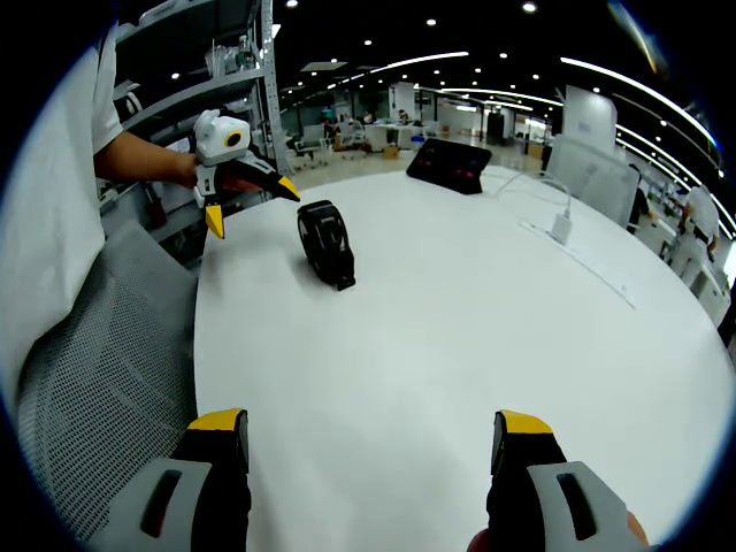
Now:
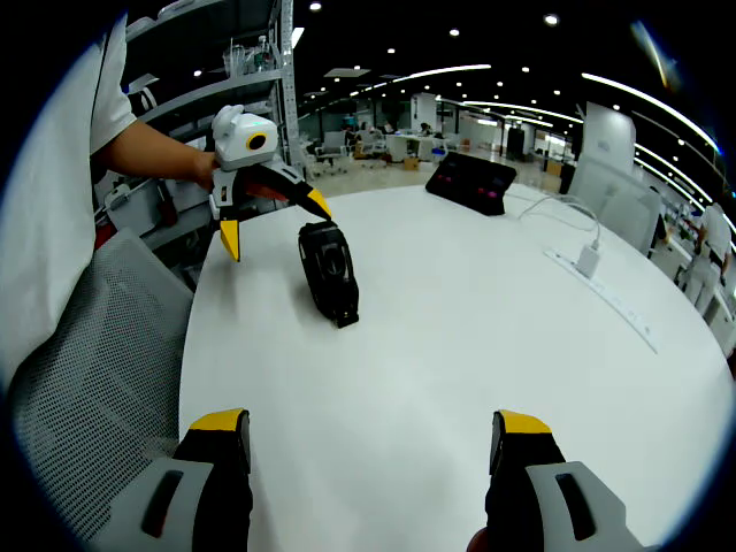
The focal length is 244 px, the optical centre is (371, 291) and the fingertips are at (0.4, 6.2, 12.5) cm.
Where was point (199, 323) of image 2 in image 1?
[205, 305]
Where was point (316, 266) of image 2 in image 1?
[316, 236]
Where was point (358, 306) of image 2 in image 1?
[354, 272]
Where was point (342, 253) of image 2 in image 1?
[338, 225]
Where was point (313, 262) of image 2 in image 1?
[313, 233]
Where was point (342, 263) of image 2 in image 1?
[339, 233]
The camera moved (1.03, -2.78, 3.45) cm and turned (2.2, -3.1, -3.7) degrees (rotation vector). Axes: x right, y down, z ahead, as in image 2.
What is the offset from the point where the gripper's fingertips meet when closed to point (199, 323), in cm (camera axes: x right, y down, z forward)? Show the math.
In image 1: (205, 305)
Lens distortion: too large to triangulate
Depth by eye ~ 25.4 cm
Right of the camera ~ -22.0 cm
Down from the camera ~ 4.1 cm
From the fingertips = (right, down, depth) - fingertips = (-22.0, 4.1, 25.4) - (0.4, 6.2, 12.5) = (-22.4, -2.1, 12.9) cm
Would the fingertips close on that exact spot? no
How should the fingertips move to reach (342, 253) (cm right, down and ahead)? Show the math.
In image 1: (338, 225)
Lens distortion: too large to triangulate
Depth by eye ~ 23.4 cm
Right of the camera = (x - centre x) * depth / focal length = (342 - 371) * 23.4 / 244 = -2.8 cm
Down from the camera = (y - centre y) * depth / focal length = (253 - 291) * 23.4 / 244 = -3.6 cm
From the fingertips = (right, down, depth) - fingertips = (-2.8, -3.6, 23.4) - (0.4, 6.2, 12.5) = (-3.2, -9.8, 10.9) cm
Would the fingertips close on that exact spot? no
